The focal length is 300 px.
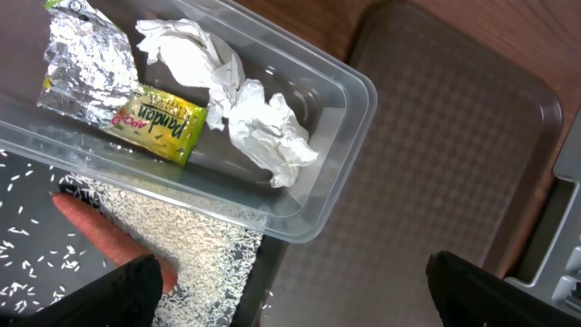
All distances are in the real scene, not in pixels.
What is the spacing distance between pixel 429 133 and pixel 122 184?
0.31 m

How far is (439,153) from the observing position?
35.0 centimetres

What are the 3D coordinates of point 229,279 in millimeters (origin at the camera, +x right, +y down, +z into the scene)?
(-67, 122, 311)

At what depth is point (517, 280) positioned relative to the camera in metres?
0.40

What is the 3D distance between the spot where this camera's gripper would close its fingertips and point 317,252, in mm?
247

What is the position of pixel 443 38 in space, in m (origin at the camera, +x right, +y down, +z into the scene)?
(0.165, -0.137, 0.320)

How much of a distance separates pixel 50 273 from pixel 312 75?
296mm

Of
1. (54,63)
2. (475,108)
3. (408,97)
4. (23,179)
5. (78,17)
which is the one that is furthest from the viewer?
(475,108)

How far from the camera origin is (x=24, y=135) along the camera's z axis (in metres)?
0.18

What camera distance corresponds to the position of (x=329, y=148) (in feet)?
0.81

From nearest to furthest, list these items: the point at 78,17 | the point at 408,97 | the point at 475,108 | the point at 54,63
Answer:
the point at 78,17 < the point at 54,63 < the point at 408,97 < the point at 475,108

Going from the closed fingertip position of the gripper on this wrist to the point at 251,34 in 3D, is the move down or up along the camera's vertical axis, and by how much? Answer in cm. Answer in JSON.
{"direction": "up", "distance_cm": 12.5}

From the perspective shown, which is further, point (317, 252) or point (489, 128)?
point (489, 128)

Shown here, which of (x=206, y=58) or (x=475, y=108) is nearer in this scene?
(x=206, y=58)

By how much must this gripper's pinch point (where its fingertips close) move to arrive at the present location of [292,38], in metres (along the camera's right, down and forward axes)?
(0.001, -0.116, 0.097)

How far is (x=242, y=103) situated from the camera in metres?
0.25

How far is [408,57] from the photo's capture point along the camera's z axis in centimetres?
31.7

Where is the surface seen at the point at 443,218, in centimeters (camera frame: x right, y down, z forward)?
(18.9, 6.8, 36.7)

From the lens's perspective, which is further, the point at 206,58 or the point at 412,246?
the point at 412,246

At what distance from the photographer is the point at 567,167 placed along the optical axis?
385 mm

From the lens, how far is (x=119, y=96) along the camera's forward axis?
24.6cm

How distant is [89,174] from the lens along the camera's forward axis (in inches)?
7.12

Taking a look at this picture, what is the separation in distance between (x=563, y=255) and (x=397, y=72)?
1.017ft

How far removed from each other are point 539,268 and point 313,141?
351 mm

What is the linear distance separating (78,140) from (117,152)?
0.03 meters

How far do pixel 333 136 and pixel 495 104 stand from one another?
0.24m

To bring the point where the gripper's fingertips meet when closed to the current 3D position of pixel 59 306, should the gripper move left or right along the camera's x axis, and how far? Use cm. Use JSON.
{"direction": "left", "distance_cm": 4.8}
